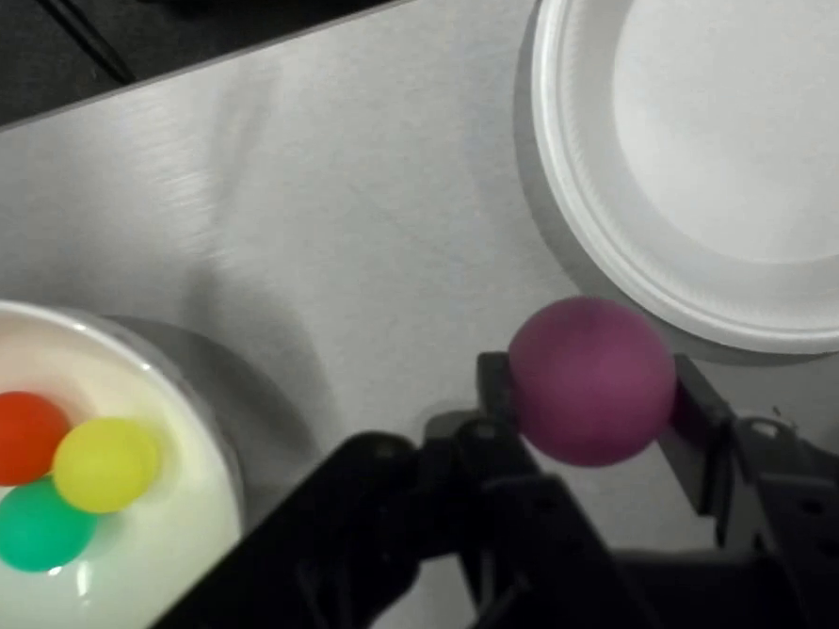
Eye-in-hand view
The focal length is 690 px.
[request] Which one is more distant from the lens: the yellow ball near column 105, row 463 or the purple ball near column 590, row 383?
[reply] The yellow ball.
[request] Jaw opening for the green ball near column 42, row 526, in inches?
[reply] Around 1.5in.
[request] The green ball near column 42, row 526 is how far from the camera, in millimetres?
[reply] Around 293mm.
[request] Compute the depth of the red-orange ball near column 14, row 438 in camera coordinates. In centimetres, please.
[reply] Around 28.9cm.
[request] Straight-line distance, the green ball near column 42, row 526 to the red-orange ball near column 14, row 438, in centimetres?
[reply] Around 4.0cm.
